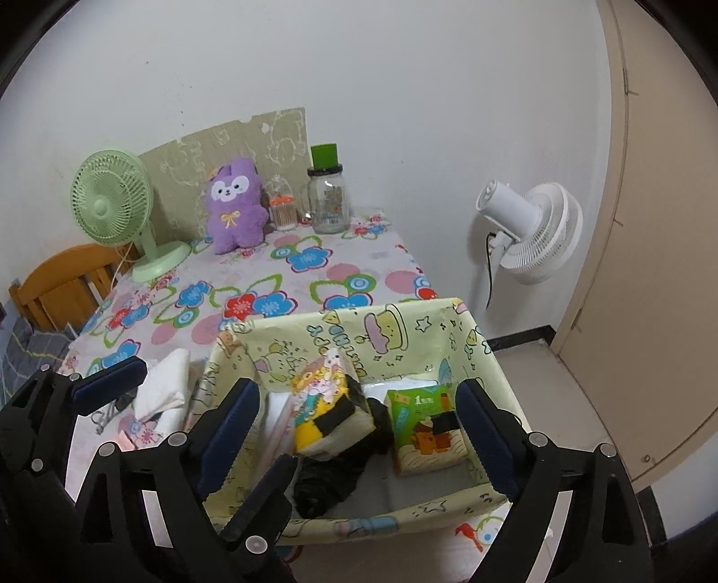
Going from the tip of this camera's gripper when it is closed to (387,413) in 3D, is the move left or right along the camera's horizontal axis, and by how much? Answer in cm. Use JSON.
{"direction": "right", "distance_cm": 2.2}

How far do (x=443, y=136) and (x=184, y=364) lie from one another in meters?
0.722

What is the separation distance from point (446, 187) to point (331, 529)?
0.759 metres

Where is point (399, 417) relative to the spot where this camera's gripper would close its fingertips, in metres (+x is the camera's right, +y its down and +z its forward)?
(0.032, 0.048, 0.071)

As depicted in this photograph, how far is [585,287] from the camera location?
0.859m

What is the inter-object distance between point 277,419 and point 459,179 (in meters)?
0.716

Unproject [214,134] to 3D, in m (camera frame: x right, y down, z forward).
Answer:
(-0.338, -0.410, 0.499)

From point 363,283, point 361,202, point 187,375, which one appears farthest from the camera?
point 361,202

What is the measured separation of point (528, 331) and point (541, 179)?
72.2cm

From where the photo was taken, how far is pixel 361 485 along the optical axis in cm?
18.3

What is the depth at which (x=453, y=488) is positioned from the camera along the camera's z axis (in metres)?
0.167

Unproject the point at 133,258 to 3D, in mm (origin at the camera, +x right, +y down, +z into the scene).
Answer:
(-652, -143, 605)

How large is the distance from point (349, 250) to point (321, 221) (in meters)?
0.104

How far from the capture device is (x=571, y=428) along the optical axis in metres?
0.808

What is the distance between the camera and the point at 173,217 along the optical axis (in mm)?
598

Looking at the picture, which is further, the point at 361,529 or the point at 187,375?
the point at 187,375

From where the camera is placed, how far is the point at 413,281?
407mm

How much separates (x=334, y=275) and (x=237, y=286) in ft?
0.544

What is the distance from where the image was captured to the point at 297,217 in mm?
655

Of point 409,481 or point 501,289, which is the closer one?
point 409,481

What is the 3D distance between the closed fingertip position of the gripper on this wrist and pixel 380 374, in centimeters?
11.8

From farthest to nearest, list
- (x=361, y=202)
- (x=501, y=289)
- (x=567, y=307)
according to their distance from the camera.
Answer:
1. (x=567, y=307)
2. (x=501, y=289)
3. (x=361, y=202)

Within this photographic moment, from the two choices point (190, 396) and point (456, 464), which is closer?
point (456, 464)

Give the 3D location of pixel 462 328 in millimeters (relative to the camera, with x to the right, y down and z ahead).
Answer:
(79, 16, 197)

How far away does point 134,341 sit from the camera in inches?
13.41

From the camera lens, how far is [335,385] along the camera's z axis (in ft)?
0.594

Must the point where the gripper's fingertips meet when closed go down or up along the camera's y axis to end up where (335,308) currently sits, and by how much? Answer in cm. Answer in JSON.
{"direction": "up", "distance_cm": 3.5}
